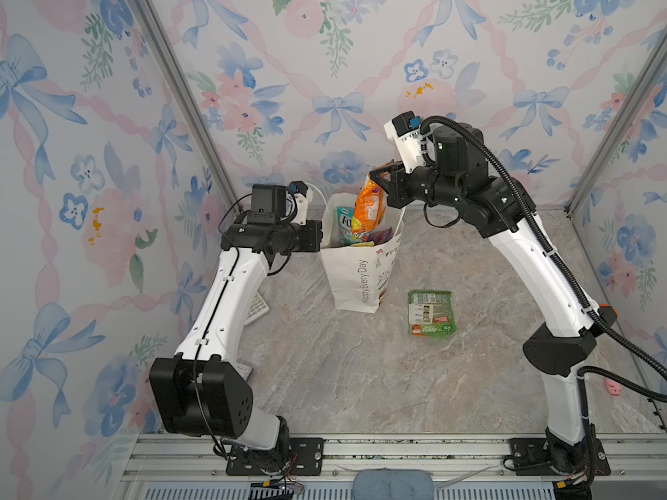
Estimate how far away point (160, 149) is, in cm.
86.1
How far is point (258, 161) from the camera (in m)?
1.125
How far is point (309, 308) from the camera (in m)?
0.984
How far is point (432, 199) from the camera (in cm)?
56.9
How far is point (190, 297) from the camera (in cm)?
98.7
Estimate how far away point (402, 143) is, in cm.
58.0
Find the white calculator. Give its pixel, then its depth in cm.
(258, 307), 97.1 cm
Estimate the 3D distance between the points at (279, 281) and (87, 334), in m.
0.473
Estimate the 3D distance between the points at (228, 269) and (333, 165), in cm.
70.0
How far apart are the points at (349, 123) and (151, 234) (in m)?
0.587
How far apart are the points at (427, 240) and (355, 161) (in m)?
0.345
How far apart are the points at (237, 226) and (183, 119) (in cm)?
59.1
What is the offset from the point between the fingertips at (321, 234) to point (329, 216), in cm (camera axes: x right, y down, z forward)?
1.0, -4.6, 5.1
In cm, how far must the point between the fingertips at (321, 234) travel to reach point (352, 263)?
10.1
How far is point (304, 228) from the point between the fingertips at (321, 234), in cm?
10.5
